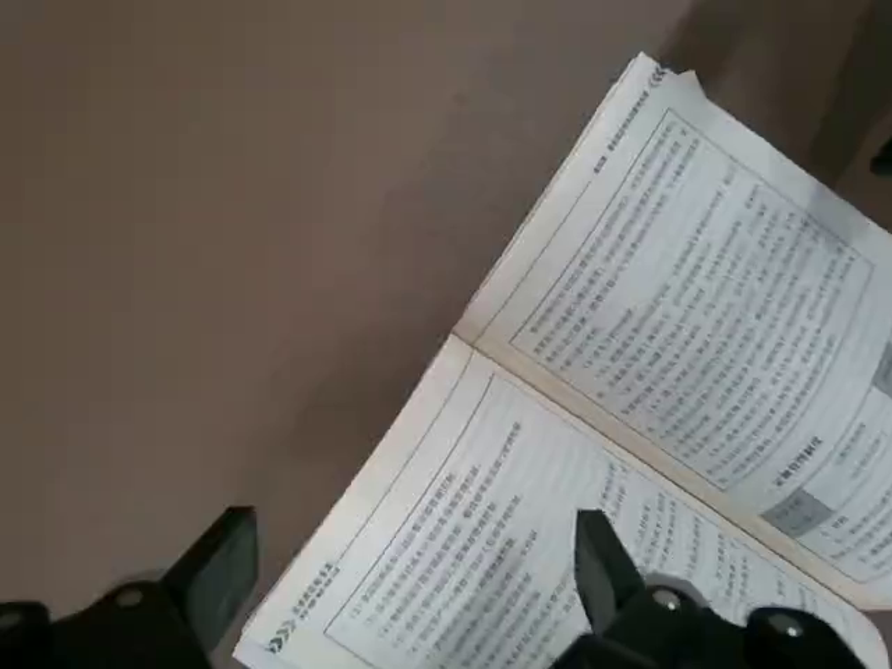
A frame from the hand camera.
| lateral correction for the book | Right: 100 millimeters. |
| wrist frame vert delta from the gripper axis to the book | Up: 33 millimeters. |
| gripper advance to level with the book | 80 millimeters. |
